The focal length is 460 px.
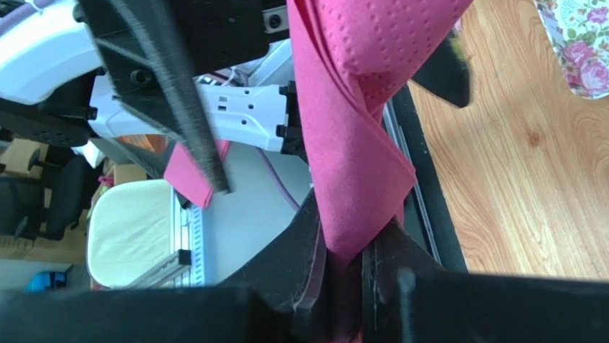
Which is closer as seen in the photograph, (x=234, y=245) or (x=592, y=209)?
(x=592, y=209)

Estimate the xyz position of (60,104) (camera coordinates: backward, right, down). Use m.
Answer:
(-0.448, -0.227, -0.063)

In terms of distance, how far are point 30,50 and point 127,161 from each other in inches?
59.64

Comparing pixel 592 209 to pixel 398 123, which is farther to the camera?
pixel 398 123

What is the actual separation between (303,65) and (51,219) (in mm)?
4222

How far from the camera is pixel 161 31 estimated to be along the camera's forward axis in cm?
12.1

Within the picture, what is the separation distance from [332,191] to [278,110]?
41.8 cm

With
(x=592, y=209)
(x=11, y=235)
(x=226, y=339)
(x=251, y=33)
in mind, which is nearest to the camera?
(x=226, y=339)

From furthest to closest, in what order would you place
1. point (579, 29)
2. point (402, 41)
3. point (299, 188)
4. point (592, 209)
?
point (299, 188) > point (579, 29) > point (592, 209) > point (402, 41)

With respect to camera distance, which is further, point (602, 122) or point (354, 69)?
point (602, 122)

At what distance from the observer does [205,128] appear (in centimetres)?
11.8

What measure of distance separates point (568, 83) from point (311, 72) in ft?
1.351

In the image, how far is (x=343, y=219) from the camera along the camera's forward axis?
0.095 metres

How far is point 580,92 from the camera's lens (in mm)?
398

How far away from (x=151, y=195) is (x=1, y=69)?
1171 mm

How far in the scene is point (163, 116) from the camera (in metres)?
0.159

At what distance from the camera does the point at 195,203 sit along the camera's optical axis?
92.7 cm

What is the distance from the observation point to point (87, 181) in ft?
11.886

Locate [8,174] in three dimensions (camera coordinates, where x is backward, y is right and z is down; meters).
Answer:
(-3.838, -2.314, 0.018)

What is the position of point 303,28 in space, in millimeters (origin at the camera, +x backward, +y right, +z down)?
(-76, 0, -24)

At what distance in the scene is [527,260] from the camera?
1.386 feet

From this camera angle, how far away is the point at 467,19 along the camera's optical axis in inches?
20.97

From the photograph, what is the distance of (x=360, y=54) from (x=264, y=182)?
708mm
